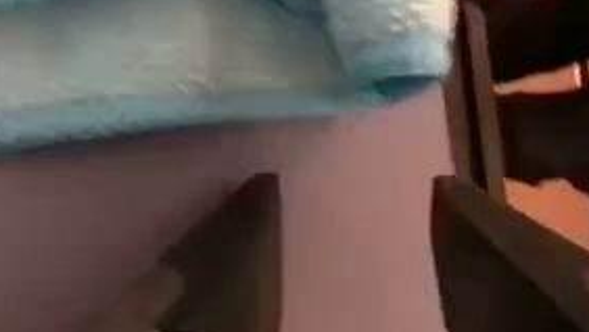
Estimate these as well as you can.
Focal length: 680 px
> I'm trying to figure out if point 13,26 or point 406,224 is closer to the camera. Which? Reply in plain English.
I'd say point 13,26.
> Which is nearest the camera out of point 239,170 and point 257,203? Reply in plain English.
Looks like point 257,203.
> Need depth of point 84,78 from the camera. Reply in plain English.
I'd estimate 9.0 cm.
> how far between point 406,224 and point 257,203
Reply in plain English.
That's roughly 6.3 cm.
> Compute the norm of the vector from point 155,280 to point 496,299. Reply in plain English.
4.0 cm or so.
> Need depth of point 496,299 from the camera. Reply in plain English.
It's about 8.2 cm away.
